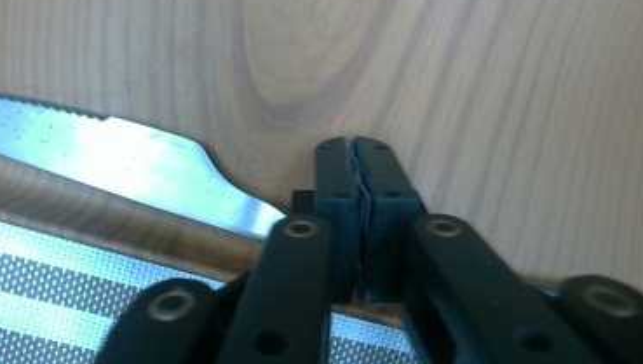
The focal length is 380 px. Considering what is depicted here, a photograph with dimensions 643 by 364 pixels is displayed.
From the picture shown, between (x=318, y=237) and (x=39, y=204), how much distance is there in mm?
84

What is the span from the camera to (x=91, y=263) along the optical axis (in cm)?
11.2

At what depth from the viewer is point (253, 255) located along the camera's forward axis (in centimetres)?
11.0

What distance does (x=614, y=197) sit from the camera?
0.375 feet

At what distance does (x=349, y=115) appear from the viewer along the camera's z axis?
0.11 meters

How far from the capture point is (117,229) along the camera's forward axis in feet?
0.35

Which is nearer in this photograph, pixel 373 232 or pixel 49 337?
pixel 373 232

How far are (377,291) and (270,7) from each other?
82 millimetres

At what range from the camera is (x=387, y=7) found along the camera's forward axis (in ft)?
0.36

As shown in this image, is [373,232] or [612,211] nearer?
[373,232]

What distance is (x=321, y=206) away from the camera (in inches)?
3.10

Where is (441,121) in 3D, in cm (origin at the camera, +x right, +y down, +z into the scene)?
(3.5, -1.8, 11.1)

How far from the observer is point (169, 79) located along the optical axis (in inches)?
4.23

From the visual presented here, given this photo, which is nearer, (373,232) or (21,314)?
(373,232)

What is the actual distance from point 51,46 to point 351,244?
0.326 ft

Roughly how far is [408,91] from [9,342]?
140 millimetres

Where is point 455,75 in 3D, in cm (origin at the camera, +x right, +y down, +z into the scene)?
(3.9, -3.1, 11.1)

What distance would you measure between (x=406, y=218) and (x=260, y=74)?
0.197 feet

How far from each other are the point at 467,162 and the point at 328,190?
5.3cm

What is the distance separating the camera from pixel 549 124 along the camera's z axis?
0.369 ft

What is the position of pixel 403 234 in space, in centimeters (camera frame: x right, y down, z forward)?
(1.7, 1.1, 7.9)
